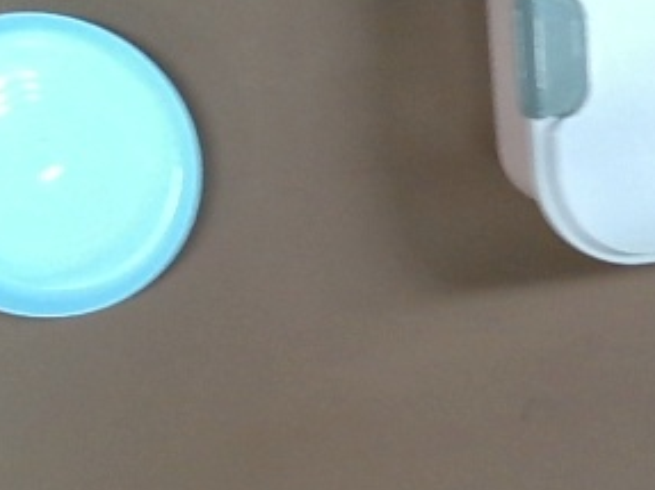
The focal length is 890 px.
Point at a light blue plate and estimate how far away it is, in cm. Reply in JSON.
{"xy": [37, 153], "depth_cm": 54.5}
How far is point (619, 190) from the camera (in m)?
0.485
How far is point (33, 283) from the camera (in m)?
0.558
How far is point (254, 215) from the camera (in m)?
0.592
